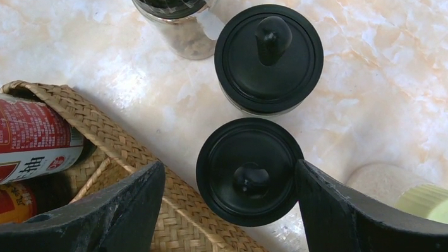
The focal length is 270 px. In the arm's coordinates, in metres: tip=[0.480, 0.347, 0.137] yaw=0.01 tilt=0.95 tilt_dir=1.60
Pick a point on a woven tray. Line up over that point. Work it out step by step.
Woven tray: at (202, 247)
Going straight down, the gripper lands at: (229, 166)
Gap right in the image ~ -0.032 m
Gap up in the image ~ -0.085 m
Image right, in the arm's axes = (cos(yaw), sin(yaw)) = (cos(0.01), sin(0.01)) = (1.000, 0.010)
Image up, in the arm's axes = (-sin(yaw), cos(yaw)) = (-0.010, 1.000)
Move = gap right * image right + gap up * image up = -0.032 * (1.000, 0.010) + (-0.085) * (-0.010, 1.000) = (-0.031, -0.085) m
Target = tip + move = (0.480, 0.347) + (-0.031, -0.085) = (0.449, 0.262) m
Distance to move = sqrt((-0.031)**2 + (-0.085)**2) = 0.090 m
Already lined up (within 0.02 m)? 0.090 >= 0.02, so no
